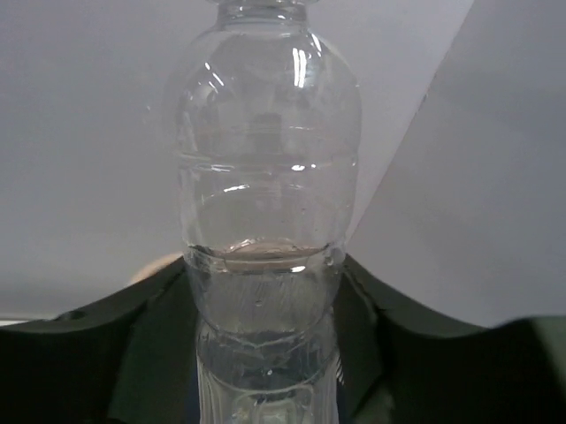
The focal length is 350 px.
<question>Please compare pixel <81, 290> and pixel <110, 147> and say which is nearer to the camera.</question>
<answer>Pixel <110, 147> is in front.</answer>
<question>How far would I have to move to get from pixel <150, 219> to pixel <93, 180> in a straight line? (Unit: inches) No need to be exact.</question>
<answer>~4 in</answer>
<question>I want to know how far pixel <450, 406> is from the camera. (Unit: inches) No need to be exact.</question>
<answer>Close to 2 in.</answer>
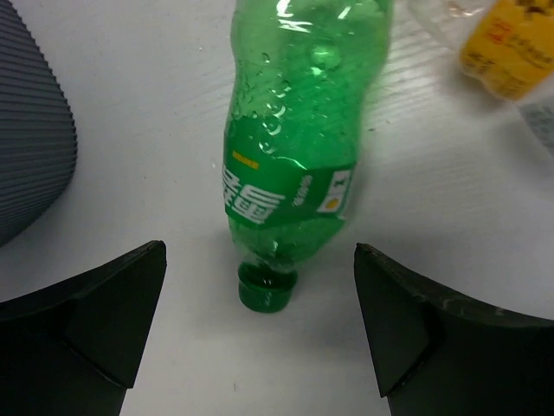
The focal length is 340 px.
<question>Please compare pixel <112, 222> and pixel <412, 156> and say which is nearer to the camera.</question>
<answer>Pixel <412, 156> is in front.</answer>
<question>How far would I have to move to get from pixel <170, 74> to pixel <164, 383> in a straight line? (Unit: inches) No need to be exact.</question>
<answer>~8 in</answer>
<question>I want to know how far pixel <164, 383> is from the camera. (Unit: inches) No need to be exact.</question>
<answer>Close to 10 in.</answer>
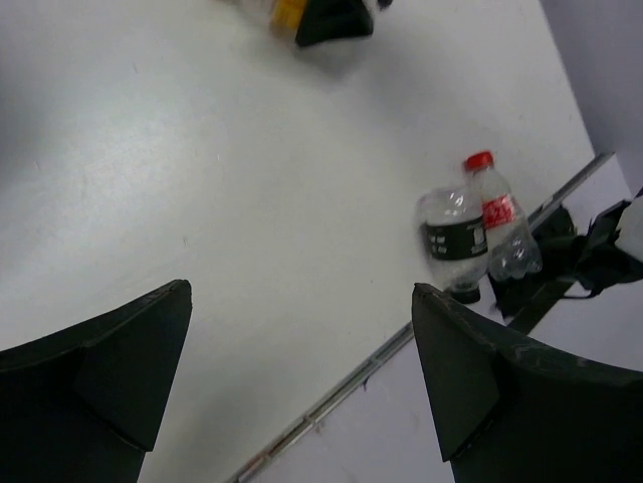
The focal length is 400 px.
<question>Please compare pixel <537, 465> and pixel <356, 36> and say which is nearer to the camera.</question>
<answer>Pixel <537, 465> is in front.</answer>
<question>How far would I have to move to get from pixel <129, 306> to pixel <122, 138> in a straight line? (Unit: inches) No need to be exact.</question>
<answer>~10 in</answer>
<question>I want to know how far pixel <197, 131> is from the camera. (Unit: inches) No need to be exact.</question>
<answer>Close to 14 in.</answer>
